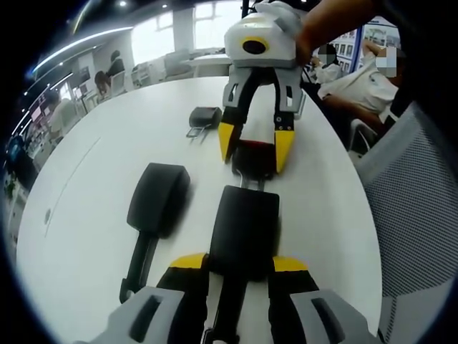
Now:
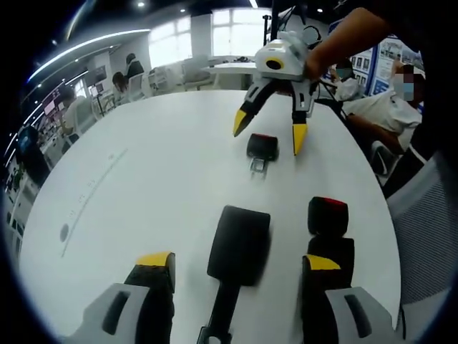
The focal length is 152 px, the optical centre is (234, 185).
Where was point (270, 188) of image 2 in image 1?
[204, 148]
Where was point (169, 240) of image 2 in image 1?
[112, 197]
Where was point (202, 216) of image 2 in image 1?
[140, 175]
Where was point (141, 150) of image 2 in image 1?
[108, 135]
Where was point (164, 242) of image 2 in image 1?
[108, 200]
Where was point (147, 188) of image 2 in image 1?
[106, 161]
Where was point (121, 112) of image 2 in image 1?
[99, 108]
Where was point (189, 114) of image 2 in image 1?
[154, 100]
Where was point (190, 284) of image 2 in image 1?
[119, 233]
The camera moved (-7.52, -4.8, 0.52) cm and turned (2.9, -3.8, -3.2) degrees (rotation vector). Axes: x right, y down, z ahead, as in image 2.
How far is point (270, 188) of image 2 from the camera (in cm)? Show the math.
Match in image 1: (204, 148)
Lens distortion: small
With the camera's turn undone = (204, 148) rotated by (-2.9, 3.8, 3.2) degrees = (216, 155)
Disparity in x = 216 - 270 = -54 px
Pixels from centre = 216 - 234 = -18 px
Depth = (focal length · move right - pixels from centre · move ahead) / disparity = (152 · (-7.52) - (-18) · 0.52) / (-54) = (-1143.04 - (-9.36)) / (-54) = -1133.68 / (-54) = 21.0 cm
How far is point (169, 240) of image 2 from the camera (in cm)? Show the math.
Match in image 1: (112, 197)
Lens distortion: too large to triangulate
Depth ≈ 15.7 cm
